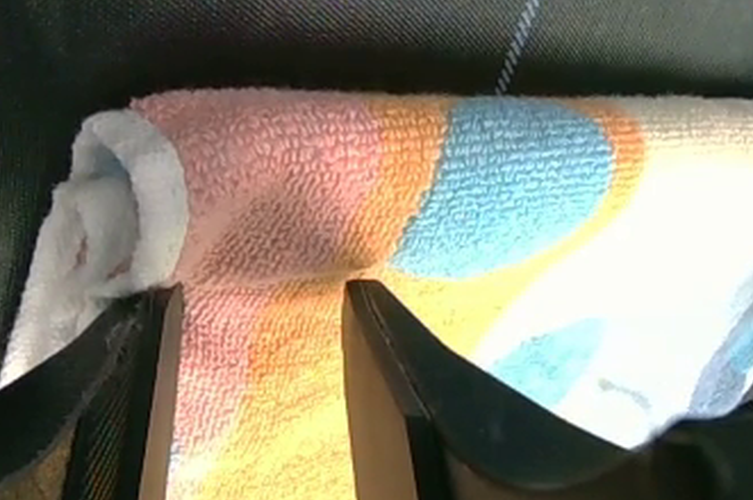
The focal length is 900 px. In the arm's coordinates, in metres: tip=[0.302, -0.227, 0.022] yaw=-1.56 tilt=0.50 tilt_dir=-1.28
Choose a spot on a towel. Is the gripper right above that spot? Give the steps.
Towel: pixel (617, 253)
Spot straight below the gripper: (257, 286)
Gap right in the picture ≈ 0.082 m
Gap up in the picture ≈ -0.026 m, ignoring height (the point only appears above the landing spot because of the viewpoint)
Picture right, in the arm's axes = (cos(yaw), sin(yaw)) = (cos(-1.56), sin(-1.56)) = (0.011, -1.000)
Picture up, in the arm's axes = (-sin(yaw), cos(yaw)) = (1.000, 0.011)
Move = gap right × picture right + gap up × picture up = 0.082 × (0.011, -1.000) + (-0.026) × (1.000, 0.011) = (-0.025, -0.082) m
Goal = tip + move = (0.302, -0.227) + (-0.025, -0.082) = (0.277, -0.309) m
Length of the move = √((-0.025)² + (-0.082)²) = 0.086 m
Lined up (within 0.02 m)? 0.086 ≥ 0.02, so no
